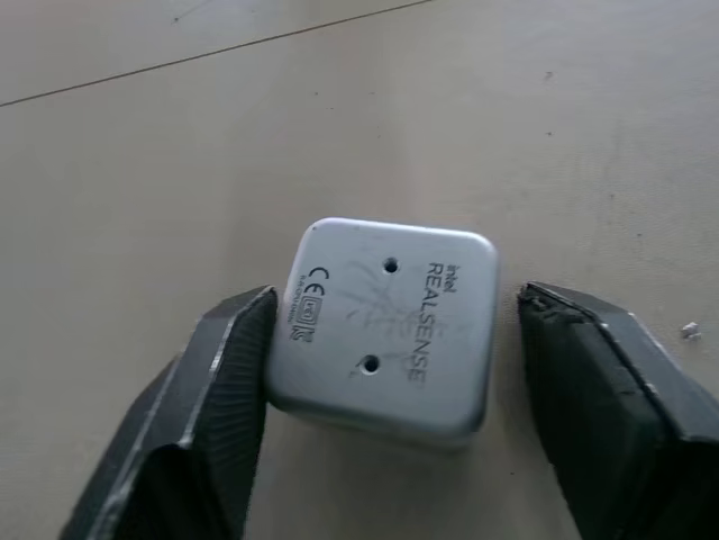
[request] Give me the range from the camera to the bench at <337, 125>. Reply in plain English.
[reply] Relative to the camera, the bench at <337, 125> sits at a depth of 138 mm.
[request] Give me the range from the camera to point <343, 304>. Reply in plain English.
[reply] Relative to the camera, point <343, 304> sits at a depth of 89 mm.
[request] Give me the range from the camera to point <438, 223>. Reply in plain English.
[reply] Relative to the camera, point <438, 223> sits at a depth of 118 mm.
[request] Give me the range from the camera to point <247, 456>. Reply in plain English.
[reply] Relative to the camera, point <247, 456> sits at a depth of 77 mm.
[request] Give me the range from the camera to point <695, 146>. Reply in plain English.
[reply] Relative to the camera, point <695, 146> sits at a depth of 112 mm.
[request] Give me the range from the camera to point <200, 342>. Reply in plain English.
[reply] Relative to the camera, point <200, 342> sits at a depth of 73 mm.
